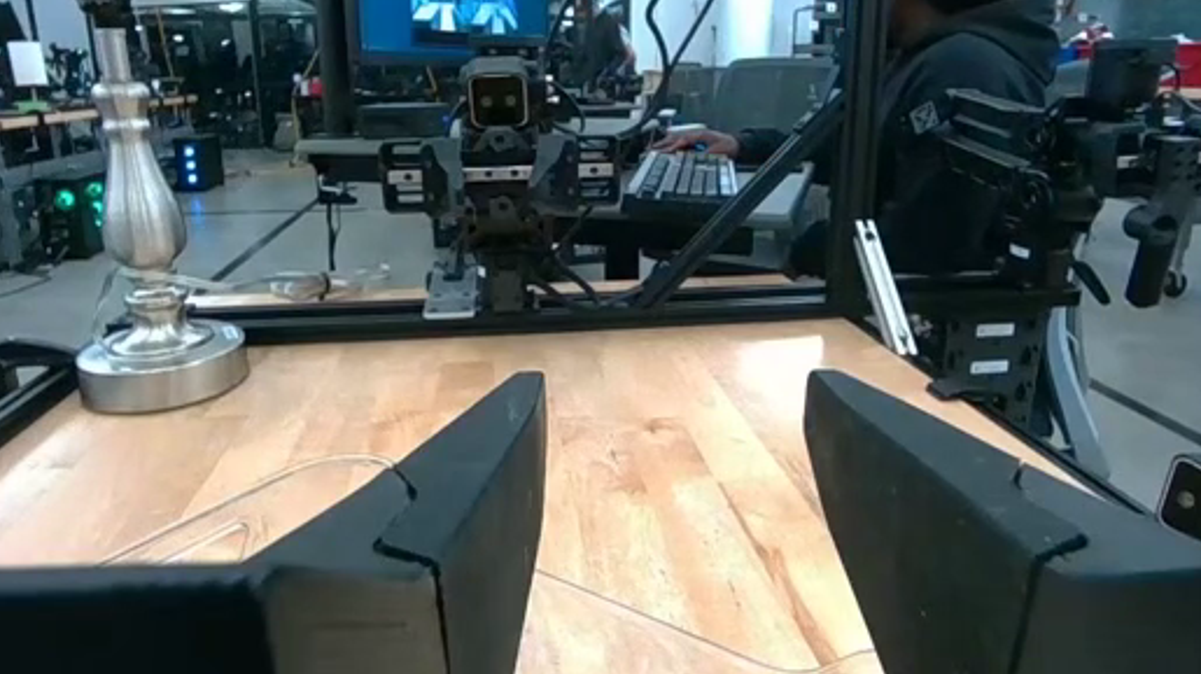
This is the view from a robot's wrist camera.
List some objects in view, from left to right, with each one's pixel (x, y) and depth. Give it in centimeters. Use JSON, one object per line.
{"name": "black computer tower", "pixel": [68, 211], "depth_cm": 424.5}
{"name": "black computer tower", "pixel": [199, 166], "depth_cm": 551.9}
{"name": "white cable", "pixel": [295, 285], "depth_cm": 84.9}

